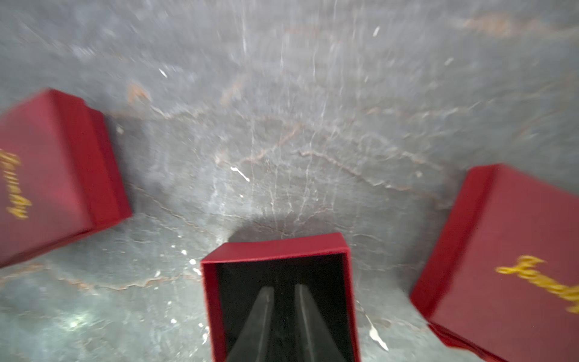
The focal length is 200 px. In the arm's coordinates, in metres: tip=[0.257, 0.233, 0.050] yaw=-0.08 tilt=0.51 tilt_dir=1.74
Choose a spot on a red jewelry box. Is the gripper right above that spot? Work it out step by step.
Red jewelry box: at (495, 296)
Where the gripper would land: (292, 264)
Error right in the picture ≈ 0.105 m
Error up in the picture ≈ -0.003 m
Picture right, in the arm's axes = (cos(yaw), sin(yaw)) = (cos(-0.08), sin(-0.08)) = (0.997, -0.080)
Picture up, in the arm's axes = (-sin(yaw), cos(yaw)) = (0.080, 0.997)
Move = error right · picture right + error up · picture up = 0.105 · (0.997, -0.080) + (-0.003) · (0.080, 0.997) = (0.104, -0.011) m
Goal = tip + move = (0.257, 0.233) + (0.104, -0.011) = (0.361, 0.222) m
Length of the move = √(0.104² + (-0.011)²) = 0.105 m
Lined up (within 0.02 m)? 0.105 ≥ 0.02, so no
